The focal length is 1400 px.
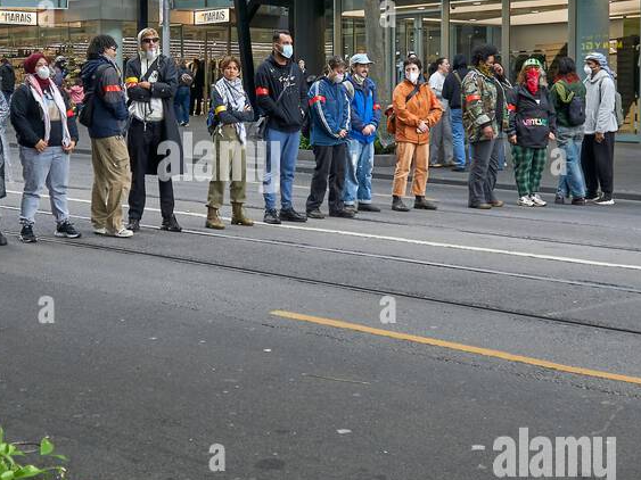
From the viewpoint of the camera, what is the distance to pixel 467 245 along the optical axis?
45.2 feet

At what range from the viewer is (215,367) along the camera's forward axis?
8.16 m

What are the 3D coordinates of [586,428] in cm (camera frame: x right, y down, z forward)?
(127, 90, 683)

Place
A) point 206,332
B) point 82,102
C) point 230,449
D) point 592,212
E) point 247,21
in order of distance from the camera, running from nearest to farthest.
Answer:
1. point 230,449
2. point 206,332
3. point 82,102
4. point 592,212
5. point 247,21

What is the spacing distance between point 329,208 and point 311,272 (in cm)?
480

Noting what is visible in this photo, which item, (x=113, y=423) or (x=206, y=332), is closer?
(x=113, y=423)

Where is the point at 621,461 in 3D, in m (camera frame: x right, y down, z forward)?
(1.32, 0.97, 6.30)

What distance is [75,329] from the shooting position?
9.32 m

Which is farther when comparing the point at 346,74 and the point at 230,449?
the point at 346,74

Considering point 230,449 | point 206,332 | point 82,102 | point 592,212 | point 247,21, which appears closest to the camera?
point 230,449

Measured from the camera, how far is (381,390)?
7.61 m

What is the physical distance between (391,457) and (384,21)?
30402mm

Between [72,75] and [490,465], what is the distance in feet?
137

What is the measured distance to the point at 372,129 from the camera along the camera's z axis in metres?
16.6

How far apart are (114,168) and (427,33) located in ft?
75.3

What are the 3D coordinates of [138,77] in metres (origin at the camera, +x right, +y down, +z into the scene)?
(-1.92, -1.71, 14.67)

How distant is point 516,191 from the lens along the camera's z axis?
66.7ft

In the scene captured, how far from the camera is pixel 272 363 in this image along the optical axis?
8.26 m

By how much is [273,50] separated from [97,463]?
32.6ft

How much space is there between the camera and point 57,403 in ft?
24.0

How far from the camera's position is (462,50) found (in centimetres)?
3531

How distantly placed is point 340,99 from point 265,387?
8.89m

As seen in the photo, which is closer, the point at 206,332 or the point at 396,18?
the point at 206,332
